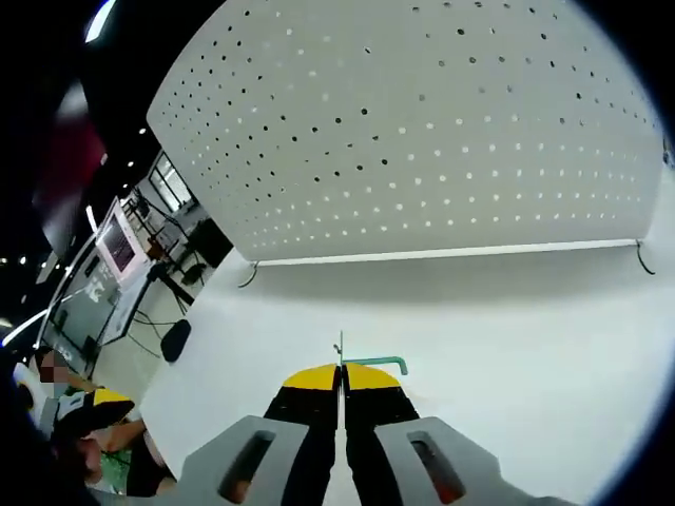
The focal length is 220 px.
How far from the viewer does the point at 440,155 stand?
0.545 feet

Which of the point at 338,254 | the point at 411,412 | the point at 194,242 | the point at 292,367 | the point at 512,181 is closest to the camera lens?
the point at 411,412

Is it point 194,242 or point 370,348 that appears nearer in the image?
point 370,348

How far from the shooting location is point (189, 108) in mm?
186

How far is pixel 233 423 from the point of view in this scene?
0.19 m

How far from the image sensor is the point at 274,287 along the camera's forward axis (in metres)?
0.34

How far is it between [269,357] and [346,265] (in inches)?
6.37

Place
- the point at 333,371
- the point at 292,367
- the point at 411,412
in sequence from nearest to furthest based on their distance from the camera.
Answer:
the point at 411,412 → the point at 333,371 → the point at 292,367

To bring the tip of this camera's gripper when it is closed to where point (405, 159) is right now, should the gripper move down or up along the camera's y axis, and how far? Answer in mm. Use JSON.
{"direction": "up", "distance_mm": 147}

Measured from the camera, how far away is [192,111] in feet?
0.62

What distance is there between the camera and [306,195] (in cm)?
25.1

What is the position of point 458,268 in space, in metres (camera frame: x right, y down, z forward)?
(0.132, 0.009, 0.227)

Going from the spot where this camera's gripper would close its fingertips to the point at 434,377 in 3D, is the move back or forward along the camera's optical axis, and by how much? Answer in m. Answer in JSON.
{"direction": "forward", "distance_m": 0.031}

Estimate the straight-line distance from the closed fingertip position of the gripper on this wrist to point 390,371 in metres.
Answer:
0.08

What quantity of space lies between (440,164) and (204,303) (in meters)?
0.49

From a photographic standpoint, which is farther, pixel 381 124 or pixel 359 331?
pixel 359 331

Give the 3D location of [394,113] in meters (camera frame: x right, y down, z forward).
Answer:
(0.045, -0.122, 0.152)

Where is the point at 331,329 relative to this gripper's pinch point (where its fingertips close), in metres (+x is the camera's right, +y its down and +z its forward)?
(-0.022, 0.022, 0.116)

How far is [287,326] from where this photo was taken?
0.899ft

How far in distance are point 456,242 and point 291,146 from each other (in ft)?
0.69

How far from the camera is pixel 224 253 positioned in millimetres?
2324

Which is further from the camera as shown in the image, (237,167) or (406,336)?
(237,167)

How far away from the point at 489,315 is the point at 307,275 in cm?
24.9

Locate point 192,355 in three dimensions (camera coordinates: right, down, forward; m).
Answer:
(-0.264, 0.169, 0.306)

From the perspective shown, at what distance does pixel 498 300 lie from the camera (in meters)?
0.18

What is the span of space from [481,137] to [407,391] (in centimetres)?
22.4

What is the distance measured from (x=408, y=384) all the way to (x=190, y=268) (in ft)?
11.51
